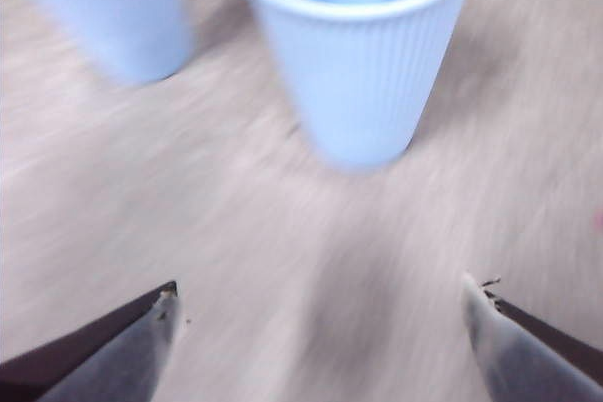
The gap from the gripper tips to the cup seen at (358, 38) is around 0.080m.
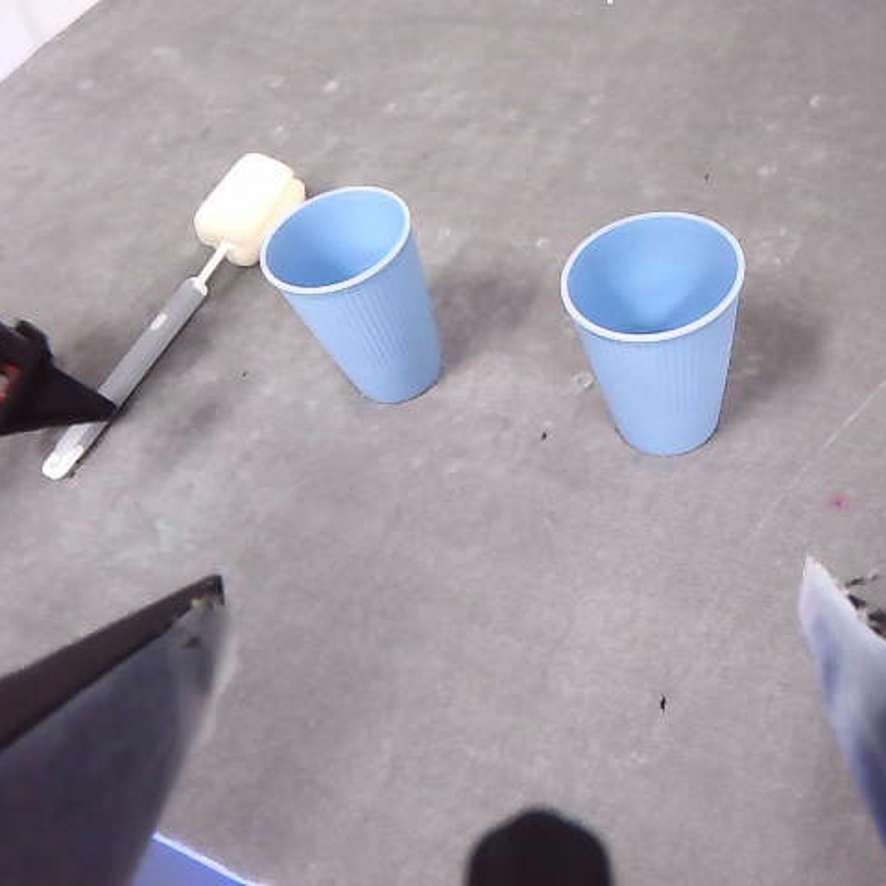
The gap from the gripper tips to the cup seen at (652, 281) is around 0.311m.
